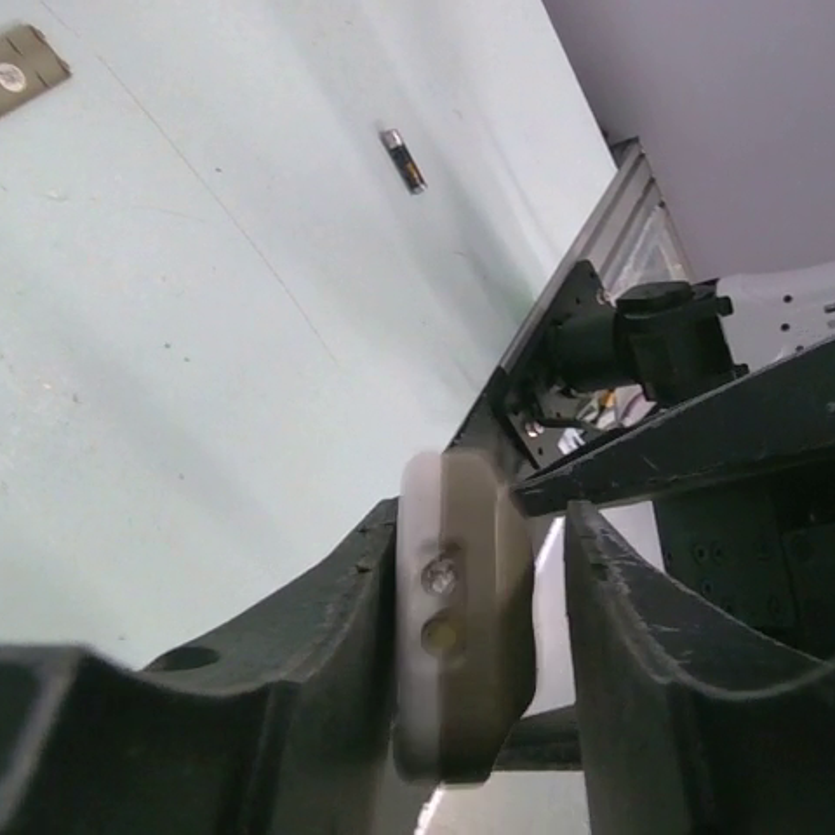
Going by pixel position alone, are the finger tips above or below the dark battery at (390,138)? below
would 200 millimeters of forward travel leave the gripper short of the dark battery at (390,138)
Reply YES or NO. YES
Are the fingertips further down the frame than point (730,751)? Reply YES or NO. NO
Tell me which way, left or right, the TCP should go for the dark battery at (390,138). left
